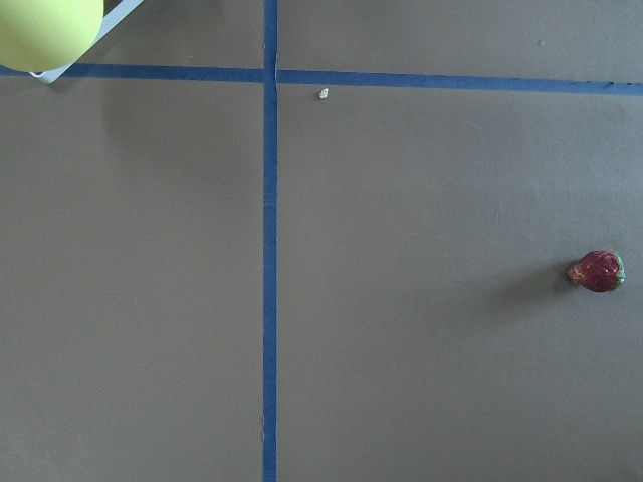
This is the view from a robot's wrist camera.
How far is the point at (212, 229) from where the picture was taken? 0.340 metres
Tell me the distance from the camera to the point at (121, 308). 0.335 metres
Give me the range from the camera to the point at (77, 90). 0.330 metres
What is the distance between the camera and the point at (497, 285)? 0.359 metres
